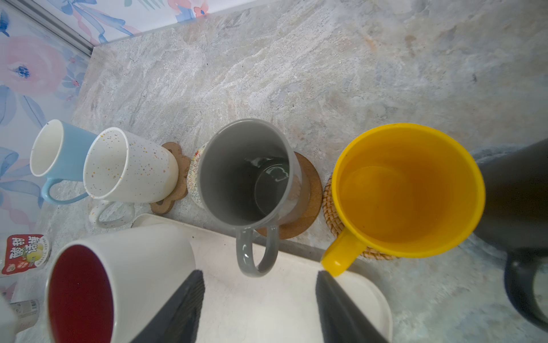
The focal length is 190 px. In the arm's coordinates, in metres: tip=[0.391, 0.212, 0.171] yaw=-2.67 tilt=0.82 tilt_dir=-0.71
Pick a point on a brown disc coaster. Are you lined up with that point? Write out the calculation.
Brown disc coaster: at (292, 229)
Where the gripper would land if lowered vertically: (304, 250)
Gap right in the image ≈ -0.012 m
Gap up in the image ≈ 0.023 m
Image right, in the arm's axes = (cos(yaw), sin(yaw)) = (cos(-2.67), sin(-2.67)) = (-0.891, -0.454)
Image up, in the arm's axes = (-sin(yaw), cos(yaw)) = (0.454, -0.891)
Move = gap right * image right + gap up * image up = -0.012 * (-0.891, -0.454) + 0.023 * (0.454, -0.891) = (0.021, -0.015) m
New position = tip + move = (0.391, 0.212) + (0.021, -0.015) = (0.412, 0.197) m
Distance to move = sqrt(0.021^2 + (-0.015)^2) = 0.026 m
Lined up (within 0.02 m)? 0.026 >= 0.02, so no
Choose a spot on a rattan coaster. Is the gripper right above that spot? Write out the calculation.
Rattan coaster: at (334, 222)
Where the gripper would land if lowered vertically: (304, 250)
Gap right in the image ≈ 0.037 m
Gap up in the image ≈ 0.031 m
Image right, in the arm's axes = (cos(yaw), sin(yaw)) = (cos(-2.67), sin(-2.67)) = (-0.891, -0.454)
Image up, in the arm's axes = (-sin(yaw), cos(yaw)) = (0.454, -0.891)
Move = gap right * image right + gap up * image up = 0.037 * (-0.891, -0.454) + 0.031 * (0.454, -0.891) = (-0.019, -0.044) m
New position = tip + move = (0.391, 0.212) + (-0.019, -0.044) = (0.372, 0.168) m
Distance to move = sqrt((-0.019)^2 + (-0.044)^2) = 0.048 m
Lined up (within 0.02 m)? 0.048 >= 0.02, so no
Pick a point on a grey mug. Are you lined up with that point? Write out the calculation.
Grey mug: at (254, 187)
Where the gripper would land if lowered vertically: (304, 250)
Gap right in the image ≈ -0.056 m
Gap up in the image ≈ 0.072 m
Image right, in the arm's axes = (cos(yaw), sin(yaw)) = (cos(-2.67), sin(-2.67)) = (-0.891, -0.454)
Image up, in the arm's axes = (-sin(yaw), cos(yaw)) = (0.454, -0.891)
Move = gap right * image right + gap up * image up = -0.056 * (-0.891, -0.454) + 0.072 * (0.454, -0.891) = (0.083, -0.039) m
New position = tip + move = (0.391, 0.212) + (0.083, -0.039) = (0.474, 0.173) m
Distance to move = sqrt(0.083^2 + (-0.039)^2) = 0.092 m
Lined up (within 0.02 m)? 0.092 >= 0.02, so no
